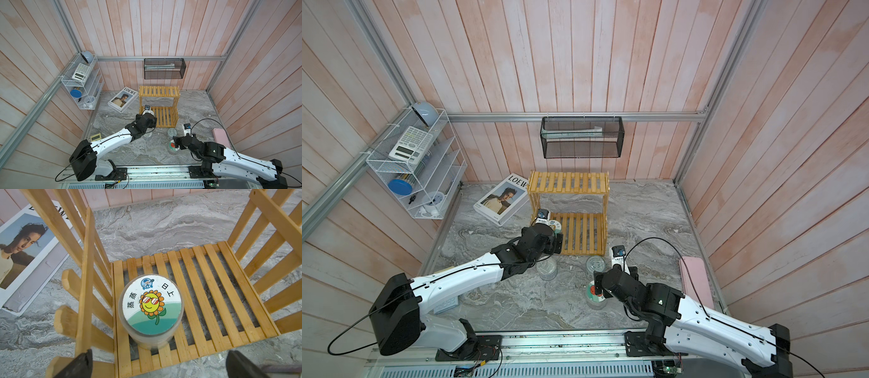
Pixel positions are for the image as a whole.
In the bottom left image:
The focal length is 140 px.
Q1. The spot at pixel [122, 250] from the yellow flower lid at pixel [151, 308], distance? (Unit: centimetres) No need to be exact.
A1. around 22 centimetres

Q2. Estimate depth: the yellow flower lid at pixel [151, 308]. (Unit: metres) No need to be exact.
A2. around 0.18 metres

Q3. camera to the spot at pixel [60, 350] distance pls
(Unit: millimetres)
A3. around 265 millimetres

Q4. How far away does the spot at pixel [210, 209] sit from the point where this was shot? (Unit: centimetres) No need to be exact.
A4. around 41 centimetres

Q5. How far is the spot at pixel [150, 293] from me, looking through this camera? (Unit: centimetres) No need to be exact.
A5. around 19 centimetres

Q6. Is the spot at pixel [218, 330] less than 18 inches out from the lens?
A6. yep

